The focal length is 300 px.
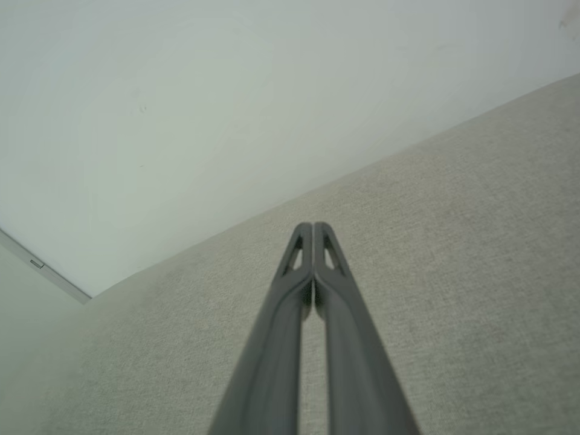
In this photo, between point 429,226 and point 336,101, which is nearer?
point 429,226

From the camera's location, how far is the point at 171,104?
61.1 cm

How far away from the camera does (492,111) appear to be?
0.393 metres

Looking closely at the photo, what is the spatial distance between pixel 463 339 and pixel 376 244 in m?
0.117

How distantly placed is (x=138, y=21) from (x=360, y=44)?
1.316ft

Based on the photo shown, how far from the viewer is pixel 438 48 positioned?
485 millimetres

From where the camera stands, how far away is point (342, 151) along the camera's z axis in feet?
2.010

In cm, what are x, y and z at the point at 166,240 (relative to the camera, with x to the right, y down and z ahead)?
(-33.4, 6.1, 82.5)

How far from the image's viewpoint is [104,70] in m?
0.592

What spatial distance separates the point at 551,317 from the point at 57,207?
101.6 centimetres

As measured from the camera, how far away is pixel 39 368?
0.509 metres

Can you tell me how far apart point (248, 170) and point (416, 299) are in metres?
0.520

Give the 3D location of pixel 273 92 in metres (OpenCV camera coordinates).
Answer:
(-0.032, -0.239, 0.568)

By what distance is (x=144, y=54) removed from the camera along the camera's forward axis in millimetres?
565

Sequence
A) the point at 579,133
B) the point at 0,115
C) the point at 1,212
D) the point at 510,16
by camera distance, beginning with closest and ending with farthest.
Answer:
the point at 579,133 → the point at 510,16 → the point at 0,115 → the point at 1,212

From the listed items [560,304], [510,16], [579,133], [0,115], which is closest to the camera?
[560,304]

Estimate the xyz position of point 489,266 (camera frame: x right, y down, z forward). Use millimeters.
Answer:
(139, 34, 197)

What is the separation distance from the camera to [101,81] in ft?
1.989

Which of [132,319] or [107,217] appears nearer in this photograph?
[132,319]

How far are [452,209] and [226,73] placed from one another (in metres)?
0.484

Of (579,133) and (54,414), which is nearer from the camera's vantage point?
(579,133)

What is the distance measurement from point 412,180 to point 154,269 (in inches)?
20.27

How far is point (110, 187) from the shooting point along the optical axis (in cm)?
75.1
